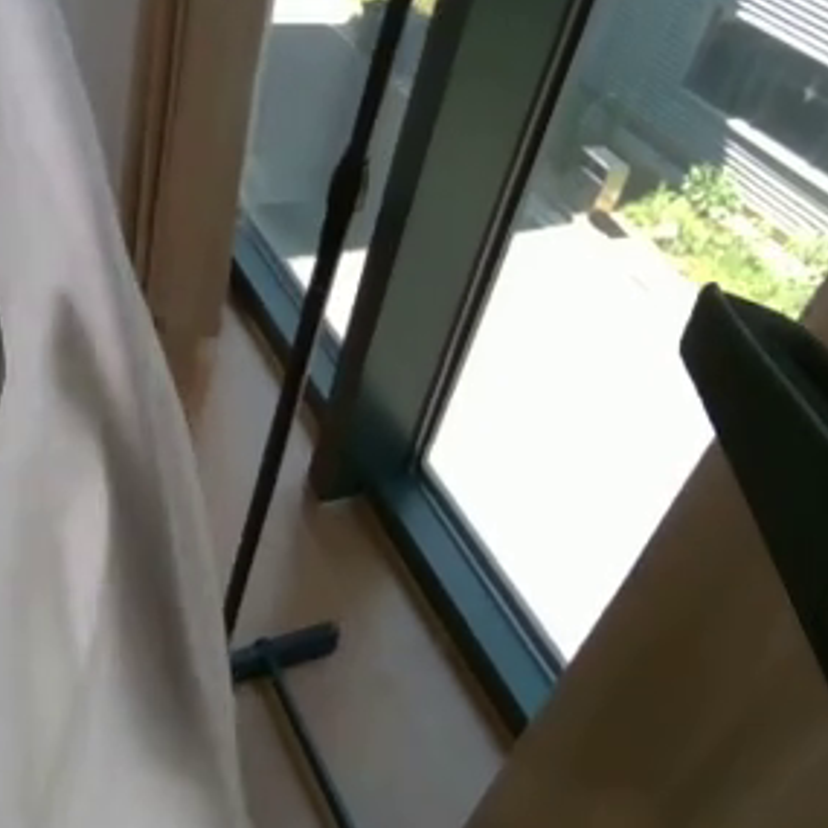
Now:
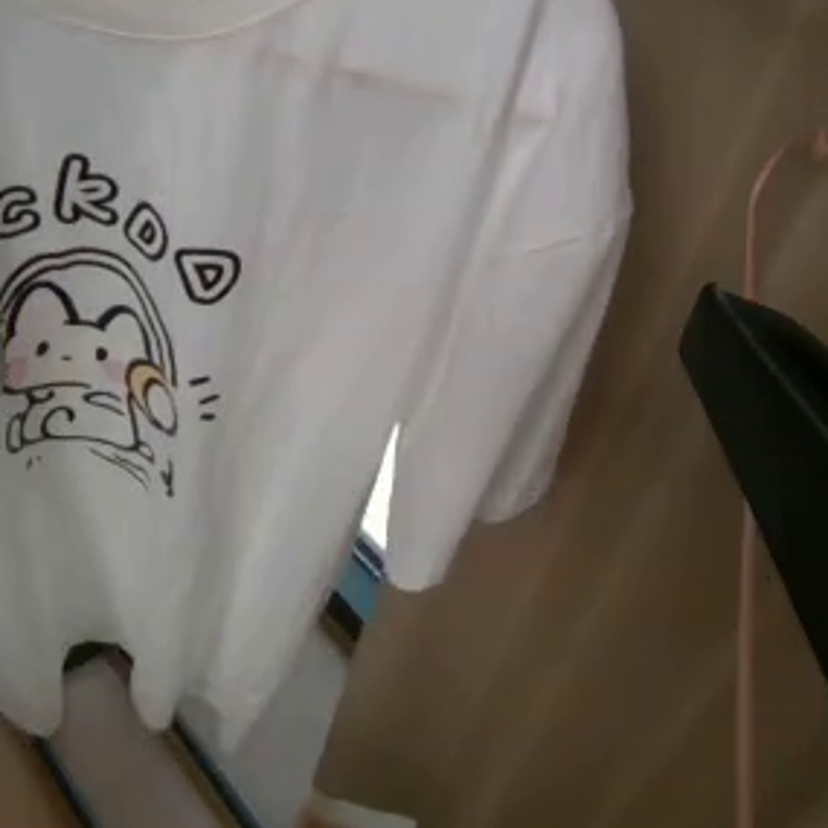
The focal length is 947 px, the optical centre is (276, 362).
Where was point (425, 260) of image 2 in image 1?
hidden
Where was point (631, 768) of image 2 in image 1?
out of view
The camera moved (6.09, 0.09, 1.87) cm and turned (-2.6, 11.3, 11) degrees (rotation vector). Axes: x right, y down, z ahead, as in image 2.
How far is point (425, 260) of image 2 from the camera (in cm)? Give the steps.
Match in image 1: hidden, so can't triangulate
Depth by eye ≈ 52.9 cm
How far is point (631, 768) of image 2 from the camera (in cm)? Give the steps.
Match in image 1: out of view, so can't triangulate
Depth by eye ≈ 85.0 cm
